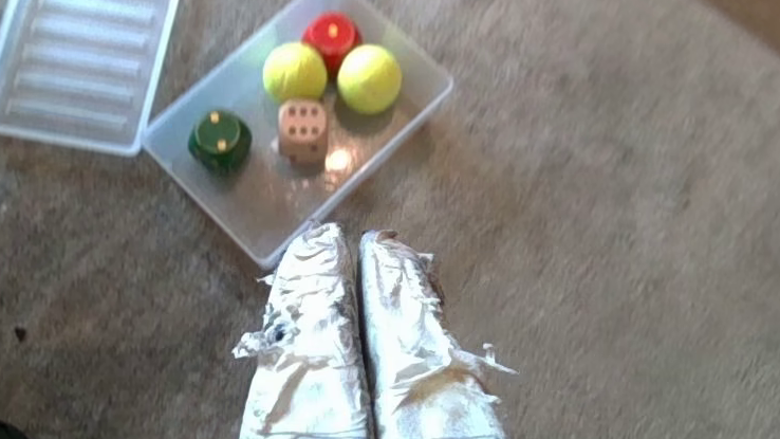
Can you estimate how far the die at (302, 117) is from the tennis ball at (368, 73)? Best guess: 7.9cm.
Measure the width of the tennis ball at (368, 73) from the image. 6.5cm
